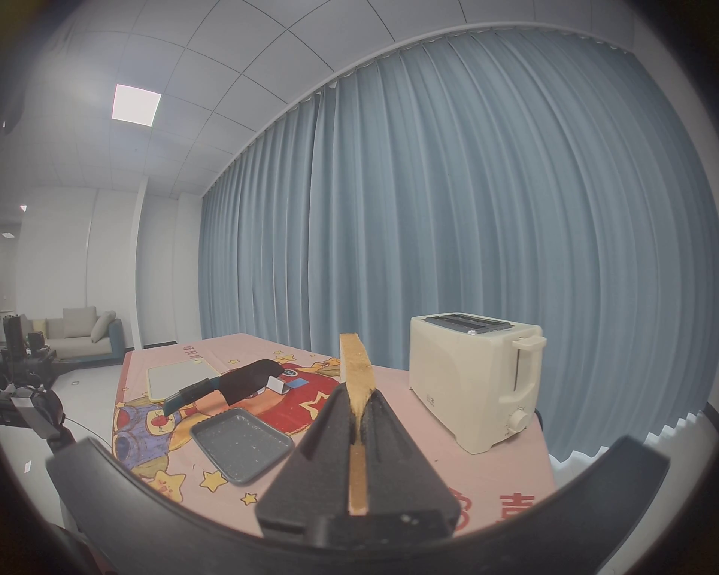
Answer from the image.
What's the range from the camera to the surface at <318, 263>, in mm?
~1261 mm.
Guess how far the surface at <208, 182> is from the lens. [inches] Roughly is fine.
~103 in.
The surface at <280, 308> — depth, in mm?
~1527 mm.
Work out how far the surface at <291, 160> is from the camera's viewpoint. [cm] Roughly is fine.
~144 cm.
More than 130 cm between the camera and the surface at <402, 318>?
No.
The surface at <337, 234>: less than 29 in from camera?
No.
